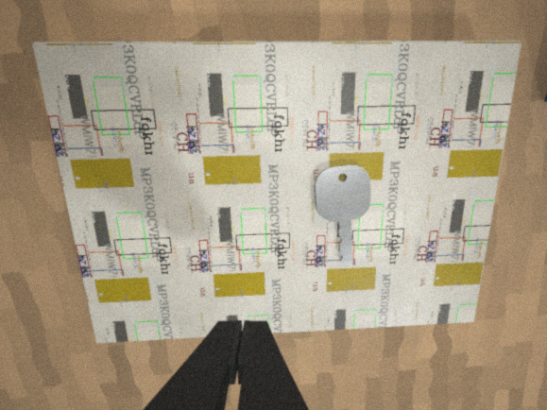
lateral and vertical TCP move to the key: Right: 0.045 meters, up: 0.043 meters
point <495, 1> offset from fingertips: Right: 0.124 meters, up: 0.139 meters, forward: 0.062 meters
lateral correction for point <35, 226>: Left
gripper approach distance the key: 0.032 meters
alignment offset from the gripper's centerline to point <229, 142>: Left: 0.008 meters, up: 0.070 meters
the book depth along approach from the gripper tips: 0.035 meters
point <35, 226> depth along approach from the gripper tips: 0.050 meters
